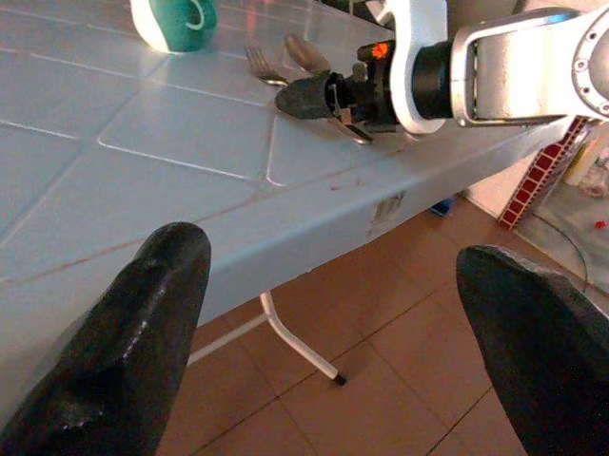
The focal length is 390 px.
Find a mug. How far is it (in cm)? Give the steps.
Position in the image: (176, 20)
Edges: (135, 27), (215, 27)
Apparent size = 215 - 135 = 80 px
Physical size: about 7.5 cm
Distance from the camera = focal length * physical size / apparent size = 390 * 7.5 / 80 = 36.6 cm
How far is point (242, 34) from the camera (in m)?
0.443
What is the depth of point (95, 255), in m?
0.161
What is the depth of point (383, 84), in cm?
24.4
